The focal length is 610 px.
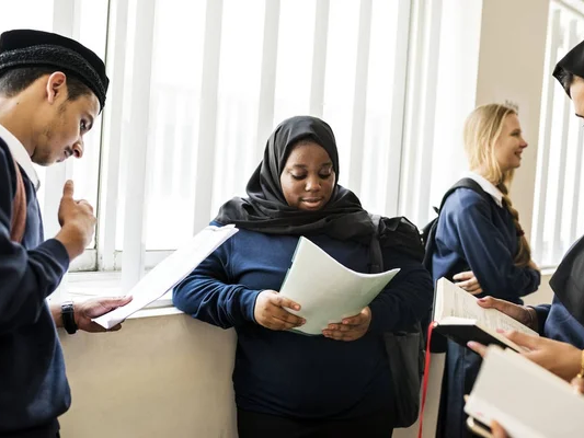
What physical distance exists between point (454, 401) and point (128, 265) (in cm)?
134

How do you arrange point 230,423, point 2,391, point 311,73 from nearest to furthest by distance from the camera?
1. point 2,391
2. point 230,423
3. point 311,73

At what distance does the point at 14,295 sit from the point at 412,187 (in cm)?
223

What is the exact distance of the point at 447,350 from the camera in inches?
94.2

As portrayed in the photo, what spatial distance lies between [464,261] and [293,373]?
1.00 metres

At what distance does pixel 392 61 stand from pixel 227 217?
1.40 m

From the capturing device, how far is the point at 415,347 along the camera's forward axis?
79.9 inches

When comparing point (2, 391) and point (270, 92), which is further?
point (270, 92)

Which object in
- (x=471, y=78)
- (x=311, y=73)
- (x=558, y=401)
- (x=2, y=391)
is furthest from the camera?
(x=471, y=78)

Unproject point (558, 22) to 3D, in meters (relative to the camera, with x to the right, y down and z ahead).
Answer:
(1.67, -1.24, 3.78)

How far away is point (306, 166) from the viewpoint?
6.05ft

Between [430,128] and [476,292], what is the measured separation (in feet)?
3.06

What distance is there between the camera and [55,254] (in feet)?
3.46

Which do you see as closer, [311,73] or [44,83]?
[44,83]

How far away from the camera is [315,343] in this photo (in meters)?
1.73

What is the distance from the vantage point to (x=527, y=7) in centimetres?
328

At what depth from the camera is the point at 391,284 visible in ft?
6.20

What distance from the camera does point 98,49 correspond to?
5.98 feet

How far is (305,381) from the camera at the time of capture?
1694 mm

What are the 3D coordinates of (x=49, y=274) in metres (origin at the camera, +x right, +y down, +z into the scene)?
(-0.41, 0.09, 1.02)

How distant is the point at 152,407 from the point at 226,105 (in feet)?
3.46

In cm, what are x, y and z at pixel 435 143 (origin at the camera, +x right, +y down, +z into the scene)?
(73, -38, 306)

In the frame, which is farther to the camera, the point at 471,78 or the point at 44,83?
the point at 471,78
